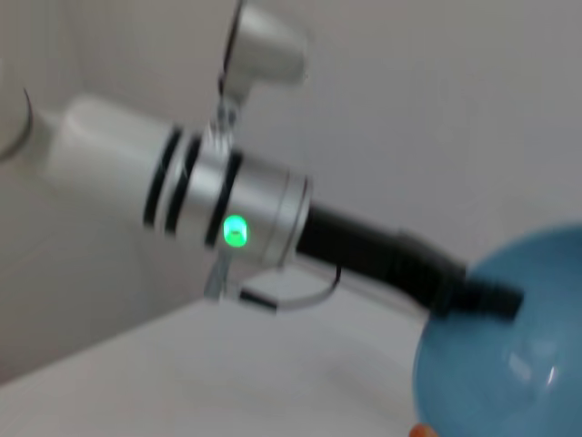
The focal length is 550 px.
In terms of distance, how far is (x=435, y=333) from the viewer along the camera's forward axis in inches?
13.59

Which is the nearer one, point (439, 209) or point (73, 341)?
point (439, 209)

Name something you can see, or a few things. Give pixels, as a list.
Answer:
- bowl (509, 356)

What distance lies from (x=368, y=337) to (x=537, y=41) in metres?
0.330

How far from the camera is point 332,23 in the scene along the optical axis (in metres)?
0.597

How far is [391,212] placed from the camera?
63.4 centimetres

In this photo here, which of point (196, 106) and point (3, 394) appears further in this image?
point (196, 106)

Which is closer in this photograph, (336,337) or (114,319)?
(336,337)

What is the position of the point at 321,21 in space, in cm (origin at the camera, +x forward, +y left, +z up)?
(61.0, -2.7, 21.8)

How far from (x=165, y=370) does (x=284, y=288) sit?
200 millimetres

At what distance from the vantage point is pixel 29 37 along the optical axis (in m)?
1.104

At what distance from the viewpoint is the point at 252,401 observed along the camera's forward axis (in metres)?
0.528

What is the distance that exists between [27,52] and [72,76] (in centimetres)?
9.8

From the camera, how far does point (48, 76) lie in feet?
3.780

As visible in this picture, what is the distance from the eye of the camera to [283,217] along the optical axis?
31.6 centimetres

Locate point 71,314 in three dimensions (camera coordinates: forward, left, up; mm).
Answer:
(1403, 570, -239)

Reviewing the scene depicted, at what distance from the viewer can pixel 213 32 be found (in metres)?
0.782

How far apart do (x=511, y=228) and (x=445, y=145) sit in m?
0.100
